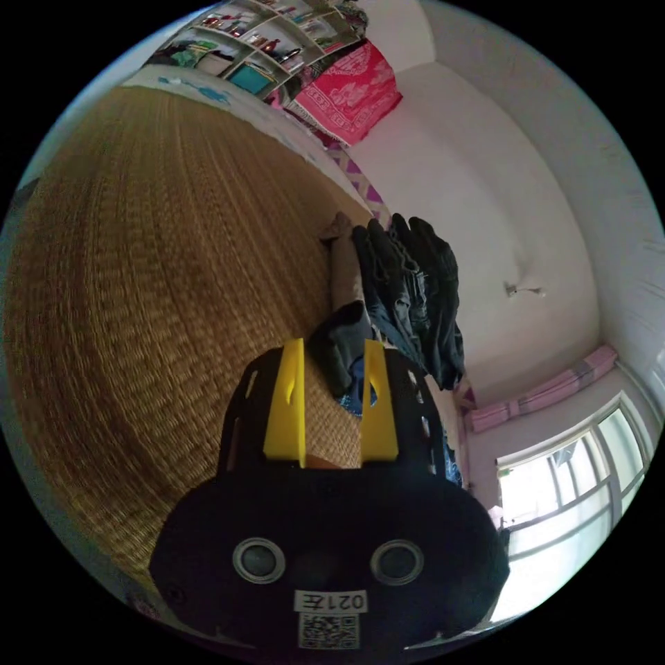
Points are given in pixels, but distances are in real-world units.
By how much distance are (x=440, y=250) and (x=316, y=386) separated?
0.27 meters

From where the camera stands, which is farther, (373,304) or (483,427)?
(483,427)

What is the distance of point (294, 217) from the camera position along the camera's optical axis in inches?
13.23

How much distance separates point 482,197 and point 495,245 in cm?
50.4

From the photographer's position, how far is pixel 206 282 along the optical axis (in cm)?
15.2

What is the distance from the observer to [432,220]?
1528mm

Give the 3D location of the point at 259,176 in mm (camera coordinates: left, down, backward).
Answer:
(151, -324, -291)

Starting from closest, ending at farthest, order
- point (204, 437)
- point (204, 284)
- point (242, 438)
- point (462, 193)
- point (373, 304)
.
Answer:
point (242, 438) → point (204, 437) → point (204, 284) → point (373, 304) → point (462, 193)

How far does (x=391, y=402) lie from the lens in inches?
3.09

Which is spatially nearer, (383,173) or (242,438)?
(242,438)

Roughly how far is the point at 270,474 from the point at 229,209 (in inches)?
11.33

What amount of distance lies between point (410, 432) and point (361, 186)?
2.11 meters

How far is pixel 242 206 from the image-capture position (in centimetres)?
22.5

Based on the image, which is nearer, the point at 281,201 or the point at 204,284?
the point at 204,284

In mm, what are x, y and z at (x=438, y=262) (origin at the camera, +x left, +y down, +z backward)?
(-159, -118, -265)

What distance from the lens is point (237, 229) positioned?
0.669 feet

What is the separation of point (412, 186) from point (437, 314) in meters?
1.88

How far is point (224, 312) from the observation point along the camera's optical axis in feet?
0.52

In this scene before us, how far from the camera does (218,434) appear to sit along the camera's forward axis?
11.8 cm

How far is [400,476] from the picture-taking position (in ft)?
0.16

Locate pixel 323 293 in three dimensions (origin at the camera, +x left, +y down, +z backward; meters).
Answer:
(0.020, -0.074, -0.312)

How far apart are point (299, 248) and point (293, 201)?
0.529ft

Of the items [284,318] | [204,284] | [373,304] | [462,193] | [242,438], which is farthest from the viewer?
[462,193]
